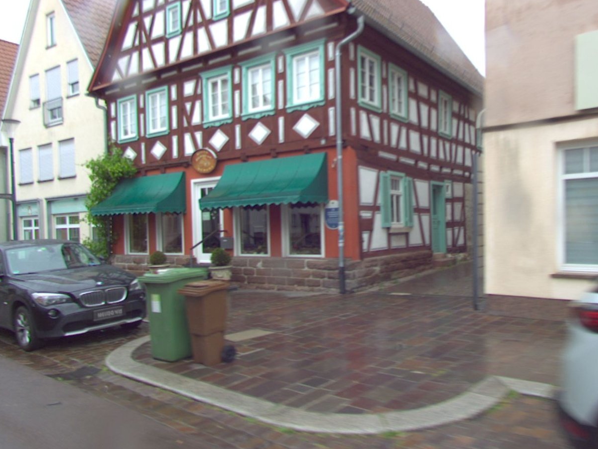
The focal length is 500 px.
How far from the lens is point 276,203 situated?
12.1 m

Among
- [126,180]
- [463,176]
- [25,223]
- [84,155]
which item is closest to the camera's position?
[126,180]

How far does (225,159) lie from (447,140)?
7065 millimetres

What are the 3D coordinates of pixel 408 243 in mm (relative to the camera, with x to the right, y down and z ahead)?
(2913, 499, 13008)

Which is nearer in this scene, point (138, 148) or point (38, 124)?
point (138, 148)

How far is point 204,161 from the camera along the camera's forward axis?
13505mm

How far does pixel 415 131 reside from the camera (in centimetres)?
1352

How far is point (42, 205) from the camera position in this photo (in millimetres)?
20801

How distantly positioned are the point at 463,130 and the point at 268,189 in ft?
28.8

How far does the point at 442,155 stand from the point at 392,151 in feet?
11.2

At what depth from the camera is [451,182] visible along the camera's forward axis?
1577cm

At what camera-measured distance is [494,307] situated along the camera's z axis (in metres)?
7.48

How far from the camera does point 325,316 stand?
36.7 ft

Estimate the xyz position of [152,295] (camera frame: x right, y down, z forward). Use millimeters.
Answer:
(-1717, 819, 5942)

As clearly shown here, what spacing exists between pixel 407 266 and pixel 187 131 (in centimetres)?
699

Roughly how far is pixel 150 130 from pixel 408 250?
827 centimetres

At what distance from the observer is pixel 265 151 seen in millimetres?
12362

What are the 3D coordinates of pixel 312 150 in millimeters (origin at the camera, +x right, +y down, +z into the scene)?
(338, -1622, 11294)

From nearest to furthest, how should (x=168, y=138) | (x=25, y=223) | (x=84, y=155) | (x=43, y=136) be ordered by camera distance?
(x=168, y=138) → (x=84, y=155) → (x=43, y=136) → (x=25, y=223)

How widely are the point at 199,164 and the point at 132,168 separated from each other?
284cm

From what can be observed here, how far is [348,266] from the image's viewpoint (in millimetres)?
10672

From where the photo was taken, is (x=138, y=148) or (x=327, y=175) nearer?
(x=327, y=175)

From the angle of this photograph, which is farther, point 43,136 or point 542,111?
point 43,136
